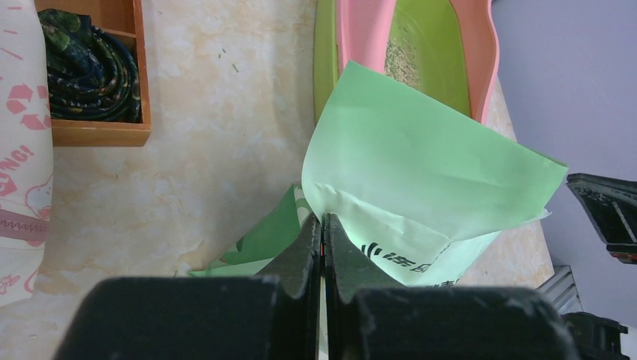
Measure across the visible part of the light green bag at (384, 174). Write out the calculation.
Actual size ≈ 8.9 cm
Edges: (312, 138), (500, 232)
Size in the image = √((500 - 312)² + (232 - 138)²) = 210 px
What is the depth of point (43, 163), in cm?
21.9
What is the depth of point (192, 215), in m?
0.330
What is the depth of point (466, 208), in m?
0.133
